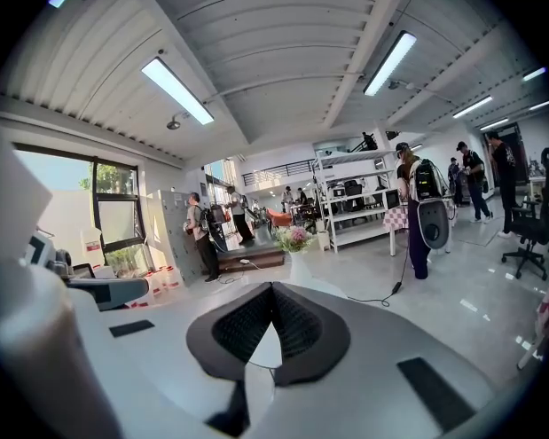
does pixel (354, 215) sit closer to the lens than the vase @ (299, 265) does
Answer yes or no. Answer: no
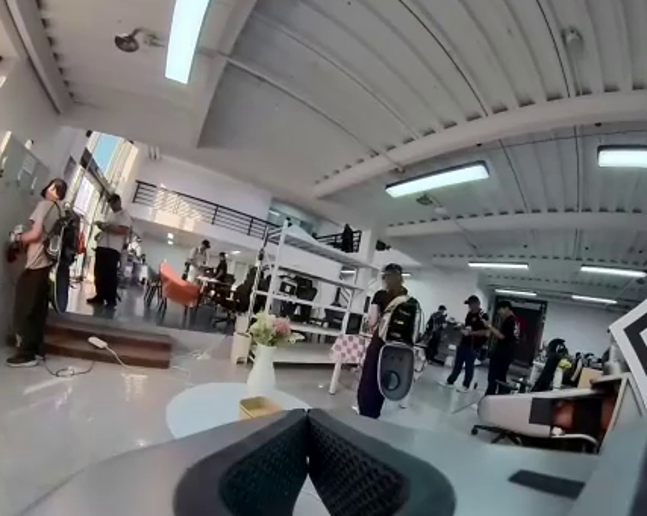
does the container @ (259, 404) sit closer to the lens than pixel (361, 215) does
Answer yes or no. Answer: yes
